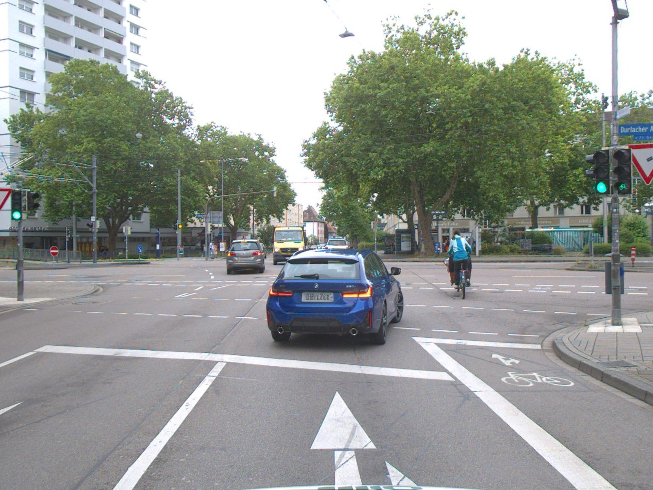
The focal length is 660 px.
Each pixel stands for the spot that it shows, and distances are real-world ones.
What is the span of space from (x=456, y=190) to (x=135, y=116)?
36499 mm

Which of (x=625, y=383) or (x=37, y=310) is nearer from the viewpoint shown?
(x=625, y=383)

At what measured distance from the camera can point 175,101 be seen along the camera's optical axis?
7992 cm

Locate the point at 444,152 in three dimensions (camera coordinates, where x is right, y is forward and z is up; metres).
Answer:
(9.58, 53.19, 7.15)

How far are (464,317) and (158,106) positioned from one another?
66.8m

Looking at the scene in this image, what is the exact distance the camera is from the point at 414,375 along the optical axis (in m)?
7.78

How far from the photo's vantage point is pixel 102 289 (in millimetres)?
24727

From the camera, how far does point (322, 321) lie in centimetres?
943

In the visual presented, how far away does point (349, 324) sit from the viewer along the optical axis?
30.8 ft

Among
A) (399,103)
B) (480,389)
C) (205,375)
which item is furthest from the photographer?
(399,103)

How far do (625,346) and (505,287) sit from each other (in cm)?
1140

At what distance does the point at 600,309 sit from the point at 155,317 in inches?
398

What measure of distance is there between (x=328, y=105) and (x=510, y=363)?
5046 centimetres

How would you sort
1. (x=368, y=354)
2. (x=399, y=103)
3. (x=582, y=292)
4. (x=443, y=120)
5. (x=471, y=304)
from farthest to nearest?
1. (x=443, y=120)
2. (x=399, y=103)
3. (x=582, y=292)
4. (x=471, y=304)
5. (x=368, y=354)

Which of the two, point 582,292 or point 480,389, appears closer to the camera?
point 480,389

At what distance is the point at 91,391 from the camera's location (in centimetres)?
716

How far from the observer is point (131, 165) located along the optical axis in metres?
71.4

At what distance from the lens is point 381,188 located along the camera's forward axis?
2928 inches

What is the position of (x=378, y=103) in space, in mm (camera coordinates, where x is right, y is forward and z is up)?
(4154, 52273, 10732)

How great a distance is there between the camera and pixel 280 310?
966 centimetres

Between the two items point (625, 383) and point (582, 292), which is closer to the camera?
point (625, 383)

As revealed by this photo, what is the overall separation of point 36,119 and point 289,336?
75556mm

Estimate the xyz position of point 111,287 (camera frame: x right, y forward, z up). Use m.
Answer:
(-8.25, 25.43, -1.54)
